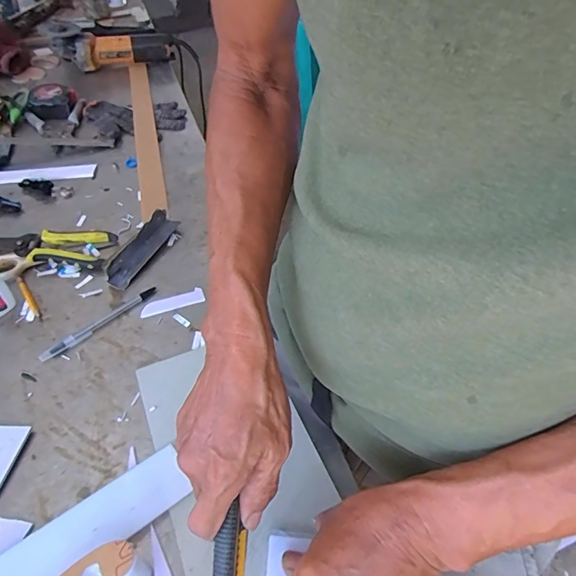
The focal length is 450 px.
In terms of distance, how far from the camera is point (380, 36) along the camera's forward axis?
0.621 feet

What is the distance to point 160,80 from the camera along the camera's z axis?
103.9 centimetres

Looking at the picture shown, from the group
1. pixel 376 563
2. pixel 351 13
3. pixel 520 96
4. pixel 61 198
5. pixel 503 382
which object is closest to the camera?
pixel 520 96

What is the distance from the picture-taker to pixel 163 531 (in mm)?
378

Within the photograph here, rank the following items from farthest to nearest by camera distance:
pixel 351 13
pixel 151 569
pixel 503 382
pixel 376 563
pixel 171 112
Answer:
pixel 171 112, pixel 151 569, pixel 376 563, pixel 503 382, pixel 351 13

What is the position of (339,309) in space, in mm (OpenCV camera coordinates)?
(33, 14, 292)

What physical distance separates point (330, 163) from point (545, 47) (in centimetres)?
16.9

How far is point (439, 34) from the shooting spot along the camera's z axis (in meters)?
0.17

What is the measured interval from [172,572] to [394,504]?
7.49 inches

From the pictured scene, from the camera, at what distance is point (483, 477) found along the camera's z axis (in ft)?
0.91

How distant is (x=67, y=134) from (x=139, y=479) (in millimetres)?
683

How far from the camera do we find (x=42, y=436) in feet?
1.43

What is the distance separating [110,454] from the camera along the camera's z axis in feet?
1.39

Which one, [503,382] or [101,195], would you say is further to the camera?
[101,195]

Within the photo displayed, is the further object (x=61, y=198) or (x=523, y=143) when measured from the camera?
(x=61, y=198)

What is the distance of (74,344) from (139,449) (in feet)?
0.52

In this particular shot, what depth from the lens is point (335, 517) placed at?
313 mm

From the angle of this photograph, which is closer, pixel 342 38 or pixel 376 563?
pixel 342 38

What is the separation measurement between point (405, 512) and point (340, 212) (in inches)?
7.70

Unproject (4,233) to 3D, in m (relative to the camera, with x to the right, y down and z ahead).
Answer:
(-0.414, -0.080, 0.648)

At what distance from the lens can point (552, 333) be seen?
0.22 metres

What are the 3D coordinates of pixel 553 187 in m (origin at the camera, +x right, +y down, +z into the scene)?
(0.107, -0.041, 0.187)

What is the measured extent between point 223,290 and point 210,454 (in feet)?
0.37
